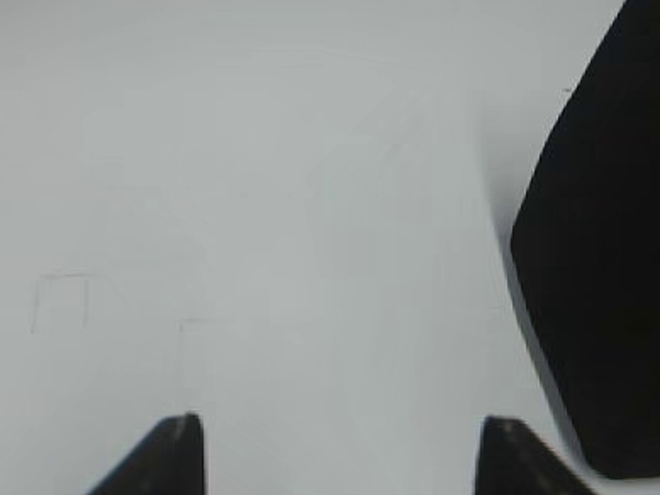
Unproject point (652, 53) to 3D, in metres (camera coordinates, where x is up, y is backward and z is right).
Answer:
(0.075, -0.326, 0.125)

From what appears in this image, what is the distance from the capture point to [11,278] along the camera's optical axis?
45.4 centimetres

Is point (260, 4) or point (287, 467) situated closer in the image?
point (287, 467)

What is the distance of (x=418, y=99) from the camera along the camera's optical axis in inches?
22.28

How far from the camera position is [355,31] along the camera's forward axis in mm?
617

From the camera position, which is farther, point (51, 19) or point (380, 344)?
point (51, 19)

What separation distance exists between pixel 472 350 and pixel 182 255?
16.9 cm

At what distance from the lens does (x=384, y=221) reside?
491 millimetres

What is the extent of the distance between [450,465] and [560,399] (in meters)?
0.068

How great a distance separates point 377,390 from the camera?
1.360 ft

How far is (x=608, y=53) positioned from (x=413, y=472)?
205 mm

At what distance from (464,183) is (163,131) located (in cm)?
19.4

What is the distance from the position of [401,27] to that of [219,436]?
354 millimetres

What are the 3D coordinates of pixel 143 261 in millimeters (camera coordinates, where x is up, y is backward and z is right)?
(-8, -465, -104)

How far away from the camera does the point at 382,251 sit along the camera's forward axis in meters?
0.475

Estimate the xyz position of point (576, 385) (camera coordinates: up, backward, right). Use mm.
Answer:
(-65, -389, 115)

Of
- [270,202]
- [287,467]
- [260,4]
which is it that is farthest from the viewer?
[260,4]

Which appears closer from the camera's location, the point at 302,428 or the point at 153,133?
the point at 302,428

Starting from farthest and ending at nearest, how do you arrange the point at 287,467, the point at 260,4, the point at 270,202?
1. the point at 260,4
2. the point at 270,202
3. the point at 287,467

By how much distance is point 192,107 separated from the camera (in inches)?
21.74

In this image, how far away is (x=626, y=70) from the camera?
34.2 centimetres

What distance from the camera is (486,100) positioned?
567mm

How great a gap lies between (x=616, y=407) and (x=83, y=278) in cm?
28.0
